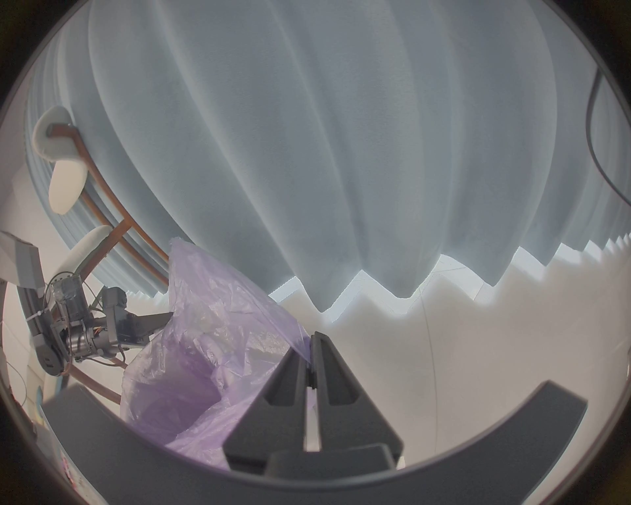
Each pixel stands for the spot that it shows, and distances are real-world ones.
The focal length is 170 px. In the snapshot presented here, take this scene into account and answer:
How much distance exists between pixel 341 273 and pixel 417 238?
18.4 cm

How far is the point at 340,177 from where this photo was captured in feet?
0.81

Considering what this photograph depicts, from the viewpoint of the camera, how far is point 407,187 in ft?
0.53

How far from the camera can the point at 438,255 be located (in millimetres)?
318

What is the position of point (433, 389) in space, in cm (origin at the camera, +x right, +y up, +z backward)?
(20.7, -23.7, -21.0)

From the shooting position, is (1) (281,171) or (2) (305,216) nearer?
(1) (281,171)

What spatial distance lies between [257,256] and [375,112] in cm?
35.1

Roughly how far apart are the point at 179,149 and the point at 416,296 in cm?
55.2

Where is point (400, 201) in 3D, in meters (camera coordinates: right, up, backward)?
(0.098, 0.060, -0.181)

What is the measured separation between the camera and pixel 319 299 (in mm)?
355

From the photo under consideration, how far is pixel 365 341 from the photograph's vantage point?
1.069ft

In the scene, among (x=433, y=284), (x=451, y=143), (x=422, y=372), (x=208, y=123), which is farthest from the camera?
(x=433, y=284)

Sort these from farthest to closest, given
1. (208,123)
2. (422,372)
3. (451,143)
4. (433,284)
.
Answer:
(433,284)
(422,372)
(451,143)
(208,123)

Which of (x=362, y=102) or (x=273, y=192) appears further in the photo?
(x=273, y=192)

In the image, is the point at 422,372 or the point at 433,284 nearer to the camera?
the point at 422,372

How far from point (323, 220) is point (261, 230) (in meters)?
0.15

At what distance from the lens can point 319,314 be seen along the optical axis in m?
0.41

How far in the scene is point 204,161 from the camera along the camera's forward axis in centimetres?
24.1

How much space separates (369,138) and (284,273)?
379mm

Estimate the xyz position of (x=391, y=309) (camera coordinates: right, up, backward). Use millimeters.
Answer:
(172, -127, -354)

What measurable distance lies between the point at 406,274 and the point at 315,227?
6.64 inches

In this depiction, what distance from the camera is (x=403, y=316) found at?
1.090ft

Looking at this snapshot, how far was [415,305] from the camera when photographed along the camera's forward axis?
13.25 inches
